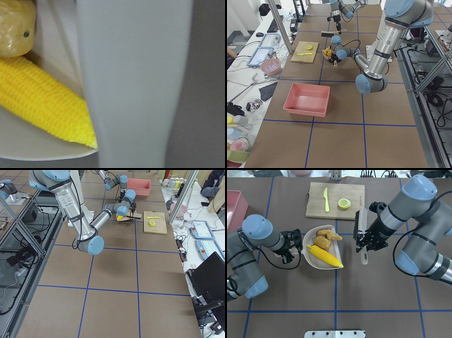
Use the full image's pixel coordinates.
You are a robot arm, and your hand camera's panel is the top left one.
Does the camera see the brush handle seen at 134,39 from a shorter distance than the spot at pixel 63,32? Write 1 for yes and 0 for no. 1
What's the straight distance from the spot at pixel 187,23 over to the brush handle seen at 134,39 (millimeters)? 17mm
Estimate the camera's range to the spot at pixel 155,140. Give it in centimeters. I'd say 11.3cm.
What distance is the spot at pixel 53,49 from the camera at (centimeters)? About 32.5cm.
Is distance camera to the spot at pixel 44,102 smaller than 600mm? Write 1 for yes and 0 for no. 1
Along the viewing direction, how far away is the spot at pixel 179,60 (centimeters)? I'd say 10.6cm.
